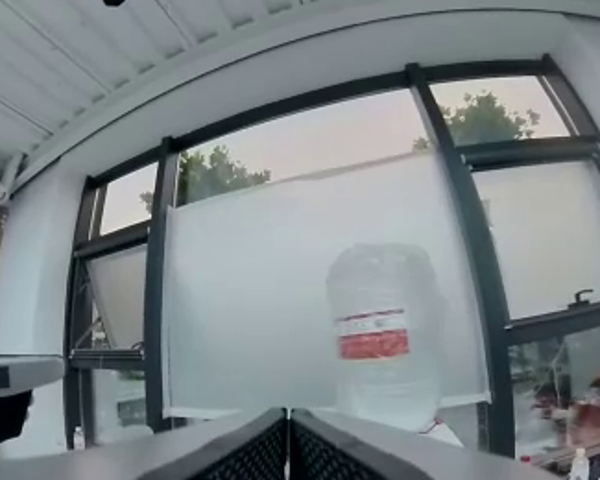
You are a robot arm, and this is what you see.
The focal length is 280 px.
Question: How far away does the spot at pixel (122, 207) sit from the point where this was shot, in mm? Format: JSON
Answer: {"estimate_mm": 1952}

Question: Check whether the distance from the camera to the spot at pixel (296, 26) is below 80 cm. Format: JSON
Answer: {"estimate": false}

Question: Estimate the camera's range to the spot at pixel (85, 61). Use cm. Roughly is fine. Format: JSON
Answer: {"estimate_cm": 142}

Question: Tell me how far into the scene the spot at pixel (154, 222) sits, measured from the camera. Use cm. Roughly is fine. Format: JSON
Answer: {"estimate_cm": 163}

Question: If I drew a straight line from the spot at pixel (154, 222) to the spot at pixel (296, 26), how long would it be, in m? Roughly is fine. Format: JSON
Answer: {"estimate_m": 1.39}

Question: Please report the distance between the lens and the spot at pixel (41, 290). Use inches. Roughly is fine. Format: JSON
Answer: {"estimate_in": 60}

